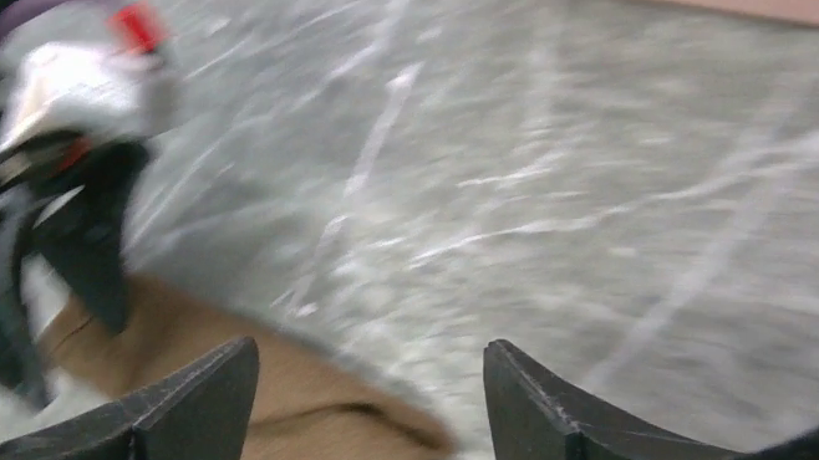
So is the brown cloth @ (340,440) left of the fingers, or right of them?
left
What is the projected distance from the fingertips to the brown cloth along the approach direction? Use cm.
~2.4 cm
